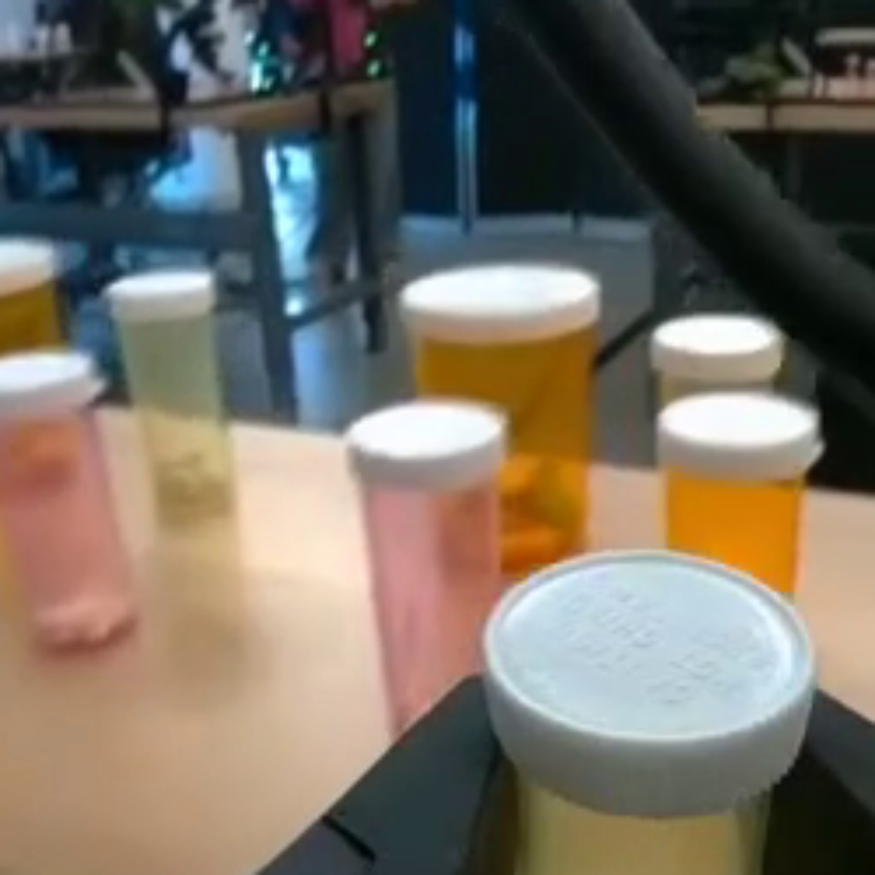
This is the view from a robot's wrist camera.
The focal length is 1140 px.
Question: Picture this frame reflected across its vertical center line. On which side of the white-capped pink-pill bottle at column 428, row 442, right or left, does the white cap at column 645, row 642 land?
Answer: left

Question: Which way should I push the white cap at column 645, row 642 to get it farther from the white-capped pink-pill bottle at column 428, row 442: right or left, from the camera's view?
Answer: right

Question: Rebuilding this photo as paper cutout layers, should the white cap at column 645, row 642 be placed in front of the white-capped pink-pill bottle at column 428, row 442?
Answer: yes

Question: Consider two claims. First: the white-capped pink-pill bottle at column 428, row 442 is farther from the lens than the white cap at column 645, row 642. Second: the white cap at column 645, row 642 is farther from the lens than the white-capped pink-pill bottle at column 428, row 442. Which one is correct, the first claim or the second claim?
Answer: the first claim

